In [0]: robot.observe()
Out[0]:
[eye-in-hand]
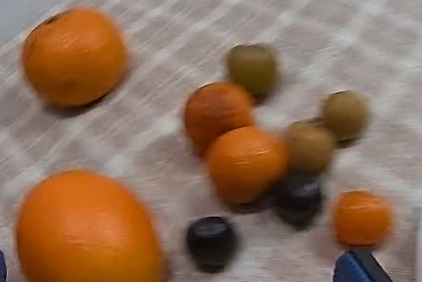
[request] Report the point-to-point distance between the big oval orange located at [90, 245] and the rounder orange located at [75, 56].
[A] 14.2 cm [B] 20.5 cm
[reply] [A]
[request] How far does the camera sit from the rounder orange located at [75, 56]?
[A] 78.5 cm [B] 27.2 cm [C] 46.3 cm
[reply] [B]
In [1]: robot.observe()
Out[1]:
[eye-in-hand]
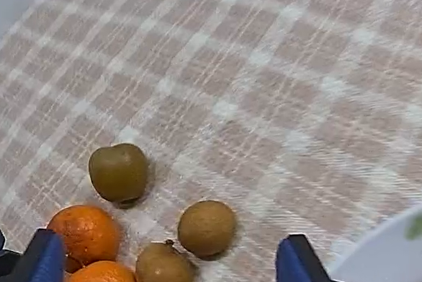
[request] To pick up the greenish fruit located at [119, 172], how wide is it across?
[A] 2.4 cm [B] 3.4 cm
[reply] [B]
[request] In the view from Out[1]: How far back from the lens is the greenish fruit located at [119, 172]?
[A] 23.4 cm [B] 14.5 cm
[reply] [A]
